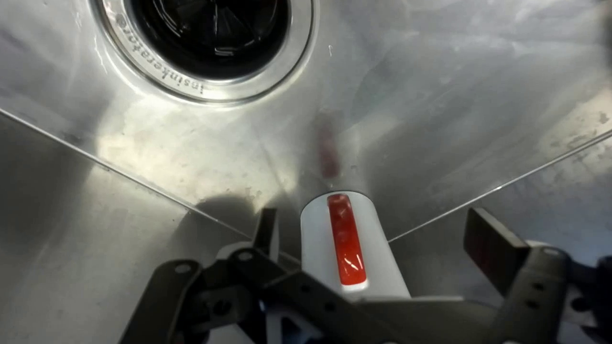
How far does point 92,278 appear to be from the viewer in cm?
30.4

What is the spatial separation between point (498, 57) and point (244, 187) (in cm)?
21.2

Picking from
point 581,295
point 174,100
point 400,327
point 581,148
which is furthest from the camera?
point 581,148

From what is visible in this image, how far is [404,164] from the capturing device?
0.982 feet

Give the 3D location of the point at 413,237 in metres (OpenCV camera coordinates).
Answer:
(0.114, 0.068, 0.376)

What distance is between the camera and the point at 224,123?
251 mm

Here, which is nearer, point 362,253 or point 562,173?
point 362,253

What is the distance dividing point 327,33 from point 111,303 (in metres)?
0.297

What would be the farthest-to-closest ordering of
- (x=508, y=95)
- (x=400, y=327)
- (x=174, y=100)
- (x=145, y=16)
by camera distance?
(x=508, y=95)
(x=174, y=100)
(x=145, y=16)
(x=400, y=327)

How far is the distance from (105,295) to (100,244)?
0.056m

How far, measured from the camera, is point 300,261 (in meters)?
0.388

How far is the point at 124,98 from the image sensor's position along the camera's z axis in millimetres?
228

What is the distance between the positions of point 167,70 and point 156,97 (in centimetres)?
2.2

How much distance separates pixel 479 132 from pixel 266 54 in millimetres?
178

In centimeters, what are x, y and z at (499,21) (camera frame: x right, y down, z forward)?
(11.6, -9.2, 21.2)

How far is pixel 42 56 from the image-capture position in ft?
0.663

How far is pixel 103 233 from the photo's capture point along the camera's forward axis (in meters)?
0.287

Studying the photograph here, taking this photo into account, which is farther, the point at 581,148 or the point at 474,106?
the point at 581,148

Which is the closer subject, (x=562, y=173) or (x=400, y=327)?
(x=400, y=327)

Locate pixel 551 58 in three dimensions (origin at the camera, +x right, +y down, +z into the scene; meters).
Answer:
(0.163, -0.077, 0.234)

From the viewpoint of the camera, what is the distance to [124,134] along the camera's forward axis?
247mm

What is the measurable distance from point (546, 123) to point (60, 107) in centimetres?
35.2

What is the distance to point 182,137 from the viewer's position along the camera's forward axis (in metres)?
0.256
